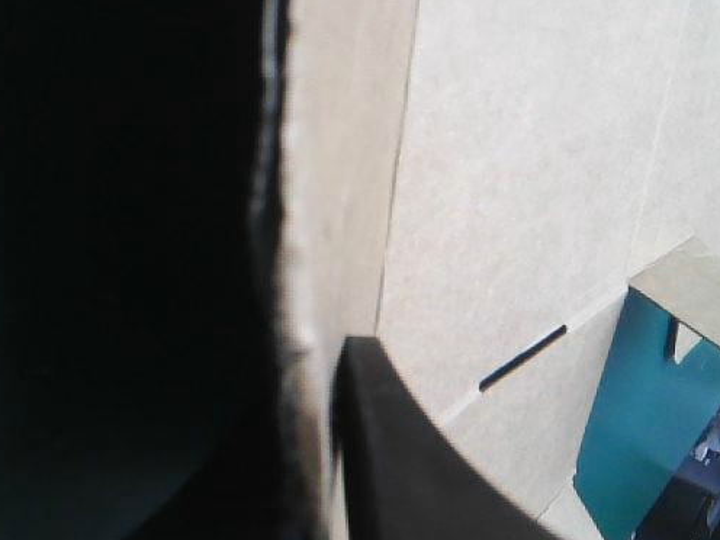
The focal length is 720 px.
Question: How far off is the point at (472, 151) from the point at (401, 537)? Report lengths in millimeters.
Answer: 125mm

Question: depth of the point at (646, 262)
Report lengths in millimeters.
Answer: 333mm

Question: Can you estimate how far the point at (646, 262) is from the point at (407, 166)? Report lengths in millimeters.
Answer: 211mm

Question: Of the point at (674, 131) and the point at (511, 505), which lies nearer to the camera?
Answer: The point at (511, 505)

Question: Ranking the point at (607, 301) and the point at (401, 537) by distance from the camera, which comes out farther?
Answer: The point at (607, 301)

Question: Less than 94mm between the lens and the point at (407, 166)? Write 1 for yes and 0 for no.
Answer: 0

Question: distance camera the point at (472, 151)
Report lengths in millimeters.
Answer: 178mm

